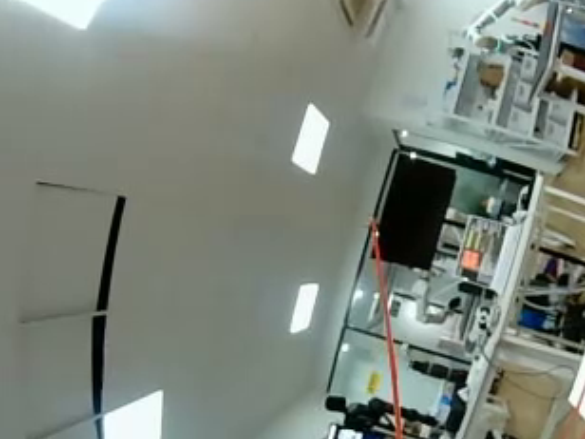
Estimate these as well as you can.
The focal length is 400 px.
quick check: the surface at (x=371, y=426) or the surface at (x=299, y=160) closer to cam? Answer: the surface at (x=371, y=426)
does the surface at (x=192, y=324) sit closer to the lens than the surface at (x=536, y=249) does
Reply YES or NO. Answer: NO
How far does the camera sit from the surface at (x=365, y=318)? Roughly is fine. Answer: 5.8 m
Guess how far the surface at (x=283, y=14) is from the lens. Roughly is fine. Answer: 2.7 m
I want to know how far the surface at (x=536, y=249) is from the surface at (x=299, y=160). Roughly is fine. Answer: 2.3 m
